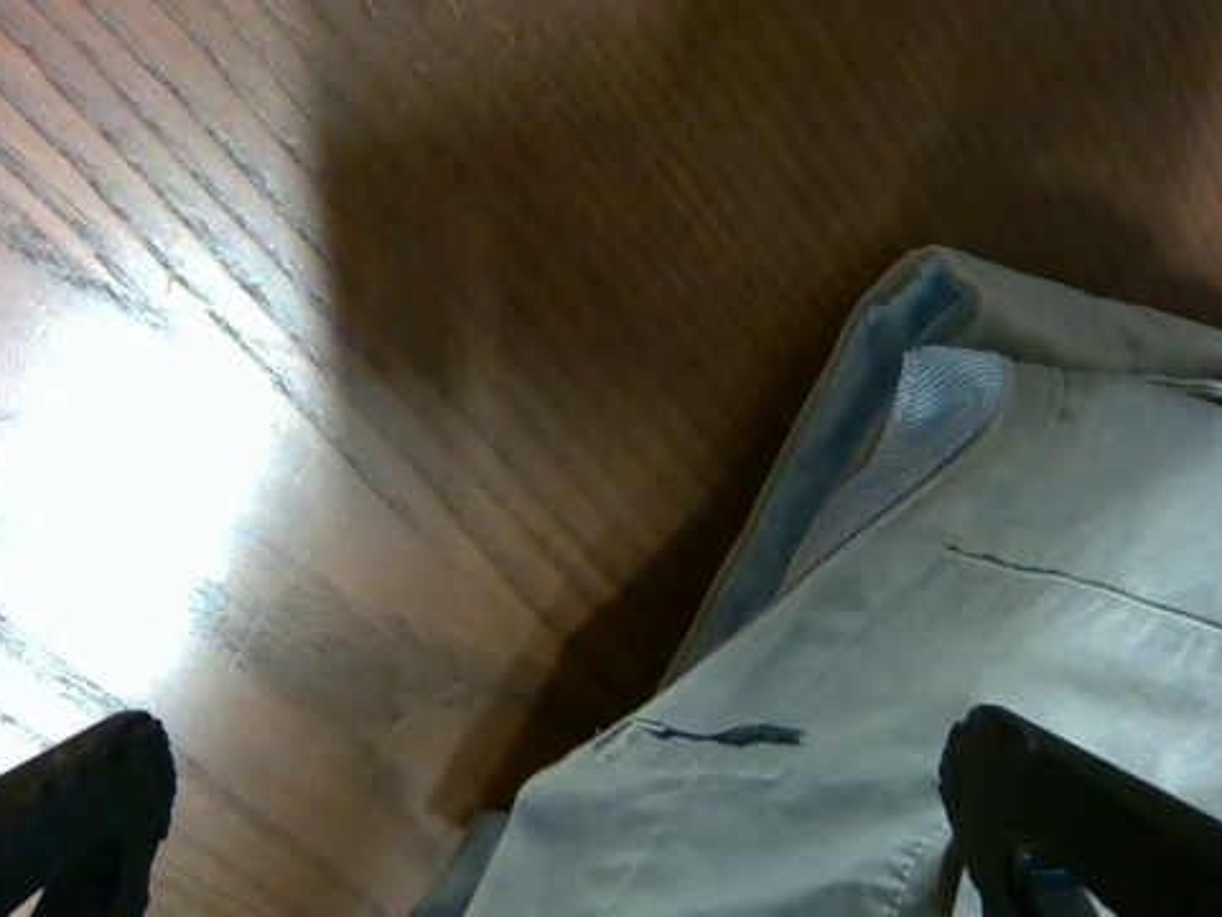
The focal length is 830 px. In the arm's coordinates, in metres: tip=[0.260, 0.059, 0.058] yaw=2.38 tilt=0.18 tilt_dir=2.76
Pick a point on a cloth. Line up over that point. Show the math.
Cloth: at (1101, 576)
Going straight down, the gripper lands at: (495, 490)
Gap right in the image ~ 0.143 m
Gap up in the image ~ -0.031 m
Image right, in the arm's axes = (cos(yaw), sin(yaw)) = (cos(2.38), sin(2.38)) = (-0.724, 0.690)
Image up, in the arm's axes = (-sin(yaw), cos(yaw)) = (-0.690, -0.724)
Move = gap right * image right + gap up * image up = 0.143 * (-0.724, 0.690) + (-0.031) * (-0.690, -0.724) = (-0.082, 0.121) m
Target = tip + move = (0.260, 0.059) + (-0.082, 0.121) = (0.178, 0.180) m
Distance to move = sqrt((-0.082)**2 + 0.121**2) = 0.146 m
Lined up to begin with (within 0.02 m)? 0.146 >= 0.02, so no
